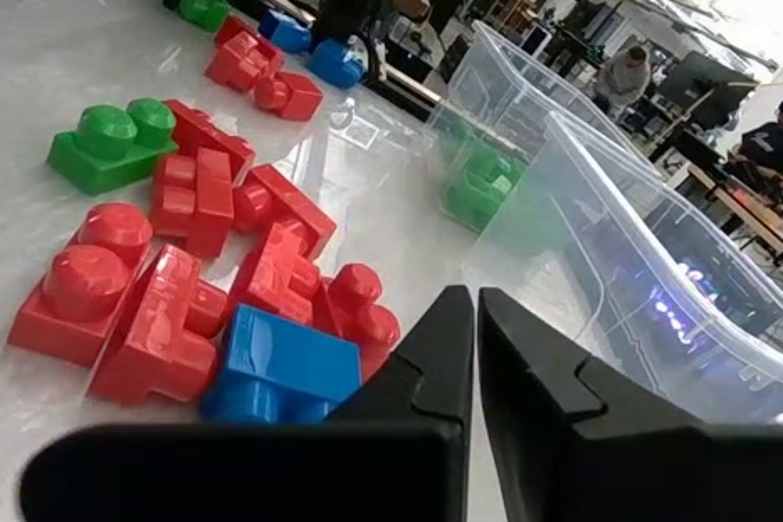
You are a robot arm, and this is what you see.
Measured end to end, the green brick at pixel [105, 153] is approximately 70 millimetres.
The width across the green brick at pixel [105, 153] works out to 44 millimetres.
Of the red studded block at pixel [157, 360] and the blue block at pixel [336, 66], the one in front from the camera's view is the red studded block.
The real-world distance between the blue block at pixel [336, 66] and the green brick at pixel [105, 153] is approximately 405 millimetres.
